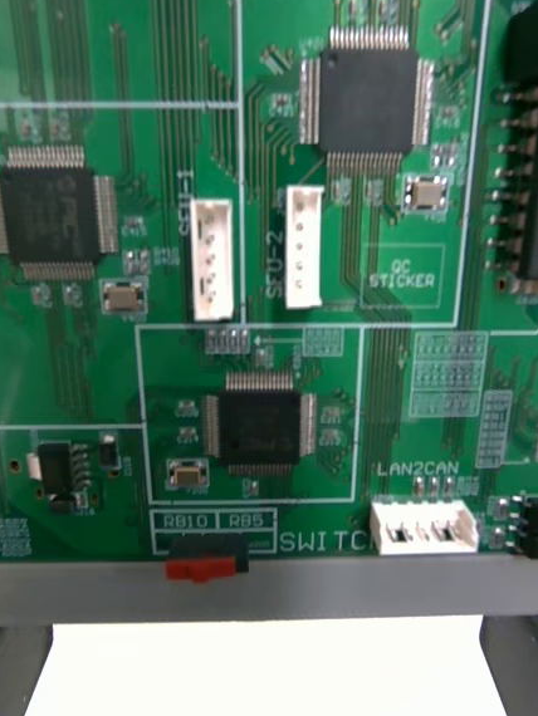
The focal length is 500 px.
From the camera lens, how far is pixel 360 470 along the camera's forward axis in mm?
64

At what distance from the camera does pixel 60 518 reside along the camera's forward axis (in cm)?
6.5

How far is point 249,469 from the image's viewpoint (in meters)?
0.063

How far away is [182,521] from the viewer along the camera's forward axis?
0.066 m

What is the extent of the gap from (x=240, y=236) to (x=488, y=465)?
4.3cm

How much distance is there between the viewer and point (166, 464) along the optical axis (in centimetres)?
6.3

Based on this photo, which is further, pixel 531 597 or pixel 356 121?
pixel 531 597

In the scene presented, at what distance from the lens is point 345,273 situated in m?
0.056

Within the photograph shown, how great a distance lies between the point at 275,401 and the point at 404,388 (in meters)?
0.016

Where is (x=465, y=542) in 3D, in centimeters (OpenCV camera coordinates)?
(2.5, 2.3, 6.2)

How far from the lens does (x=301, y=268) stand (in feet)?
0.173

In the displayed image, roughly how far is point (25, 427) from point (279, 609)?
0.140 feet

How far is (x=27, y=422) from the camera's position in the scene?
2.39 inches

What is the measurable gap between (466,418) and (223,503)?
0.108 ft

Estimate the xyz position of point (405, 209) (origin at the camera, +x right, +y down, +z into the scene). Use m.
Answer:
(0.015, -0.016, 0.054)

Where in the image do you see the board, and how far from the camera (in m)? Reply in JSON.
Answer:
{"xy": [280, 258], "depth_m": 0.055}
